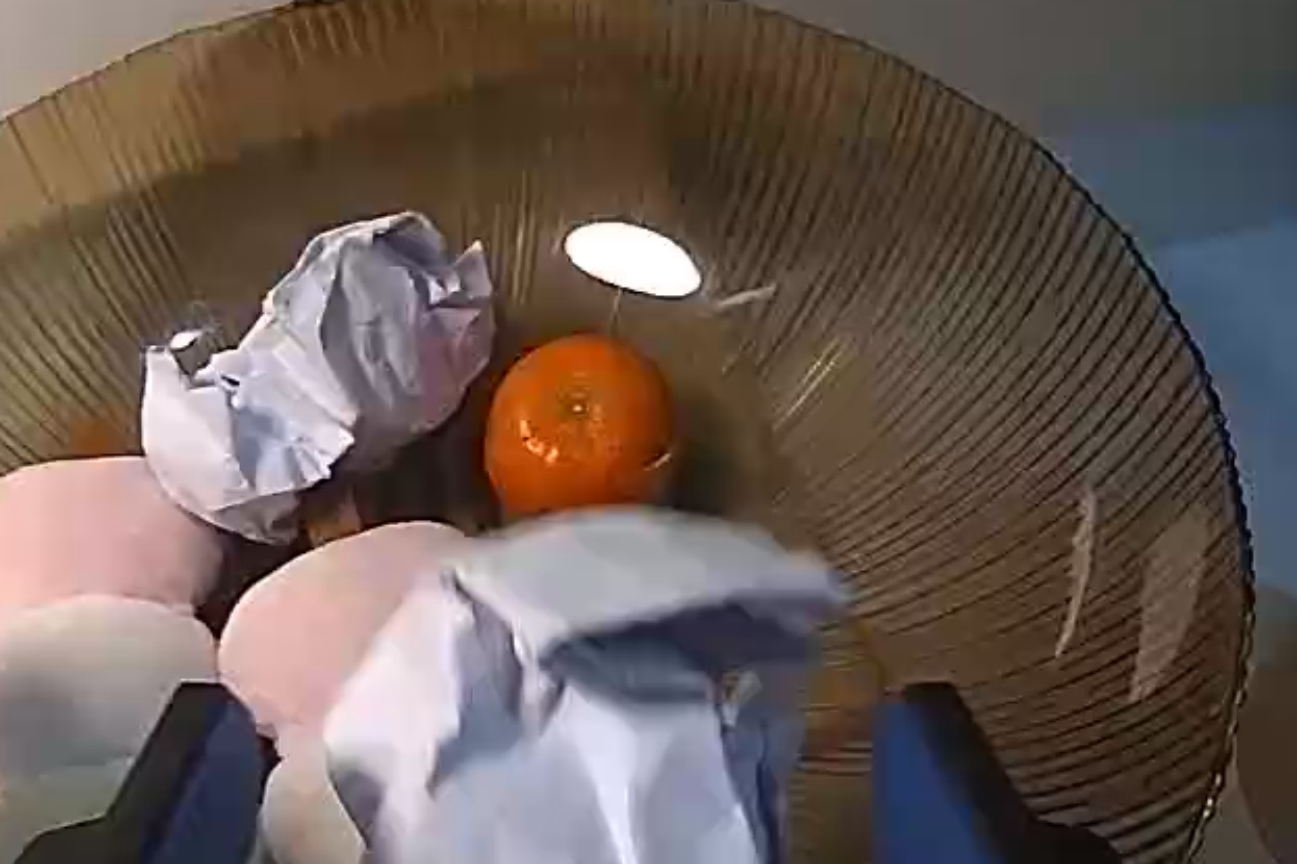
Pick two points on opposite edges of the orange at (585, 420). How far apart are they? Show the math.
Physical span ≈ 3.6 cm
Edges: (486, 434), (672, 409)
Span in pixels = √((672 − 486)² + (434 − 409)²) = 188 px
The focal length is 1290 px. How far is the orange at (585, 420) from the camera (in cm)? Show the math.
Distance from the camera = focal length × physical span / span in pixels = 1290 × 3.6 / 188 = 24.7 cm
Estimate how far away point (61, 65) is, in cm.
28.3
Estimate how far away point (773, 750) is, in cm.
11.2
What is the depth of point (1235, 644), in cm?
15.3
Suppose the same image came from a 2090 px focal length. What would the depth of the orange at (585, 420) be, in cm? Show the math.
Distance from the camera = focal length × physical span / span in pixels = 2090 × 3.6 / 188 = 40.0 cm
